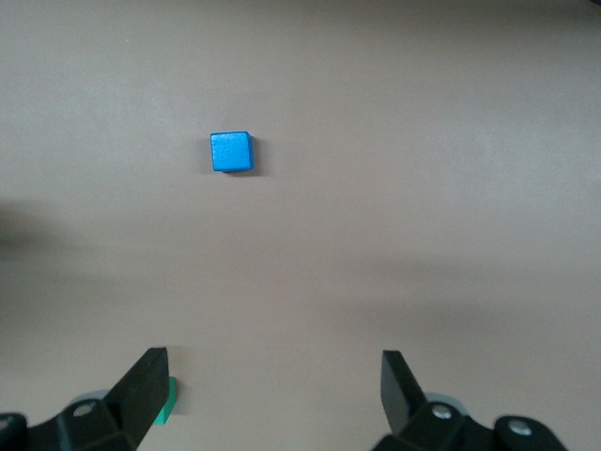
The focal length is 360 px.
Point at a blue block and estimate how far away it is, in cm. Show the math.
Location: (232, 146)
Endpoints: (230, 131), (233, 171)
Span in the image = sqrt((233 - 230)**2 + (171 - 131)**2) = 40 px
True span ~ 5.2 cm
Distance from the camera = focal length * true span / span in the image = 360 * 5.2 / 40 = 46.8 cm
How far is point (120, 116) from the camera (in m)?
0.516
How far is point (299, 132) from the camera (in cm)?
52.7
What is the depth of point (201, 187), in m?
0.535
